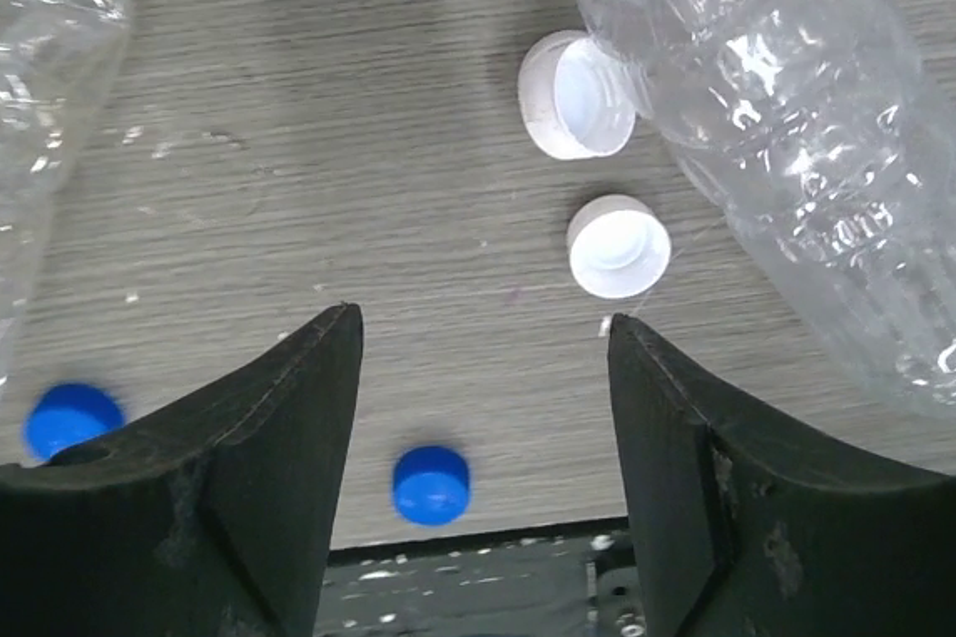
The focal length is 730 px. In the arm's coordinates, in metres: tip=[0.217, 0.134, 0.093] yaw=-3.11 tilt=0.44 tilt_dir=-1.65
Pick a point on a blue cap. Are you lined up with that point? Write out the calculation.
Blue cap: at (430, 472)
Where the gripper would land: (472, 186)
Gap right in the image ≈ -0.017 m
Gap up in the image ≈ -0.109 m
Image right, in the arm's axes = (cos(yaw), sin(yaw)) = (cos(-3.11), sin(-3.11)) = (-1.000, -0.032)
Image up, in the arm's axes = (-sin(yaw), cos(yaw)) = (0.032, -1.000)
Move = gap right × image right + gap up × image up = -0.017 × (-1.000, -0.032) + (-0.109) × (0.032, -1.000) = (0.014, 0.110) m
Goal = tip + move = (0.217, 0.134) + (0.014, 0.110) = (0.231, 0.244) m
Distance to move = √(0.014² + 0.110²) = 0.111 m
Lined up (within 0.02 m)? 0.111 ≥ 0.02, so no
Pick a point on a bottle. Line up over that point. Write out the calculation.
Bottle: at (739, 12)
Where the gripper would land: (472, 186)
Gap right in the image ≈ 0.059 m
Gap up in the image ≈ 0.059 m
Image right, in the arm's axes = (cos(yaw), sin(yaw)) = (cos(-3.11), sin(-3.11)) = (-1.000, -0.032)
Image up, in the arm's axes = (-sin(yaw), cos(yaw)) = (0.032, -1.000)
Move = gap right × image right + gap up × image up = 0.059 × (-1.000, -0.032) + 0.059 × (0.032, -1.000) = (-0.057, -0.061) m
Goal = tip + move = (0.217, 0.134) + (-0.057, -0.061) = (0.160, 0.073) m
Distance to move = √((-0.057)² + (-0.061)²) = 0.083 m
Lined up already (within 0.02 m)? 0.083 ≥ 0.02, so no
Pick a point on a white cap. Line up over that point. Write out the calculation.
White cap: at (617, 238)
Where the gripper would land: (472, 186)
Gap right in the image ≈ 0.044 m
Gap up in the image ≈ -0.012 m
Image right, in the arm's axes = (cos(yaw), sin(yaw)) = (cos(-3.11), sin(-3.11)) = (-1.000, -0.032)
Image up, in the arm's axes = (-sin(yaw), cos(yaw)) = (0.032, -1.000)
Move = gap right × image right + gap up × image up = 0.044 × (-1.000, -0.032) + (-0.012) × (0.032, -1.000) = (-0.044, 0.011) m
Goal = tip + move = (0.217, 0.134) + (-0.044, 0.011) = (0.173, 0.145) m
Distance to move = √((-0.044)² + 0.011²) = 0.045 m
Lined up already (within 0.02 m)? 0.045 ≥ 0.02, so no
